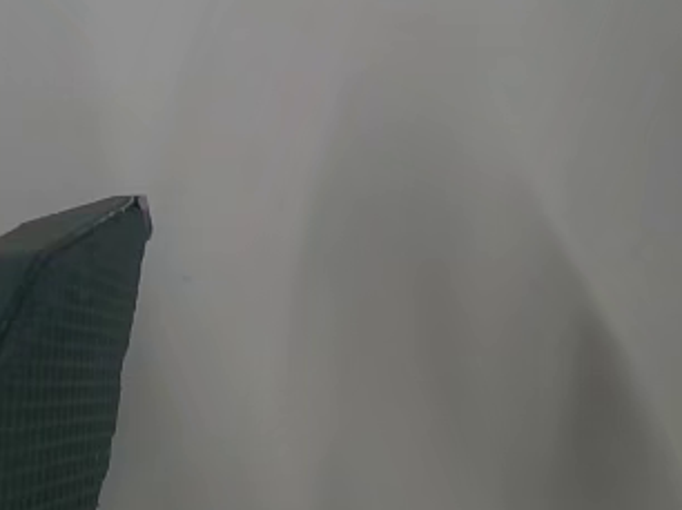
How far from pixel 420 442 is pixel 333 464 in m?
0.01

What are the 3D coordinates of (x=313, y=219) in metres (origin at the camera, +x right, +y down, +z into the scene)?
(-0.005, -0.006, 0.146)

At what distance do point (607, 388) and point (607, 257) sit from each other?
22mm

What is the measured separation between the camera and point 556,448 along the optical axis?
126mm

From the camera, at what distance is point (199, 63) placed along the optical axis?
158 mm

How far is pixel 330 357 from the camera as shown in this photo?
5.40 inches

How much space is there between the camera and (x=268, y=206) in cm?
14.8

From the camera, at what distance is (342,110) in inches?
5.96

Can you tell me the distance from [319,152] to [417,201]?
0.02 meters

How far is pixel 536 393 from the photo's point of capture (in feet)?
0.43

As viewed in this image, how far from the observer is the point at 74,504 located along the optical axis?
3.15 inches

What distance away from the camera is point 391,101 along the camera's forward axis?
15.1 centimetres

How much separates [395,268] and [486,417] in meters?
0.03

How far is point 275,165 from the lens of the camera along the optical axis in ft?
0.49

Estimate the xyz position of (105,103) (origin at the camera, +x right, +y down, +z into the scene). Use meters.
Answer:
(-0.042, -0.027, 0.158)

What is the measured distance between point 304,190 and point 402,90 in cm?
2.5

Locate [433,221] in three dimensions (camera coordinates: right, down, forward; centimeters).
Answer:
(1.5, -0.6, 14.4)

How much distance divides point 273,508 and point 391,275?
0.130 ft
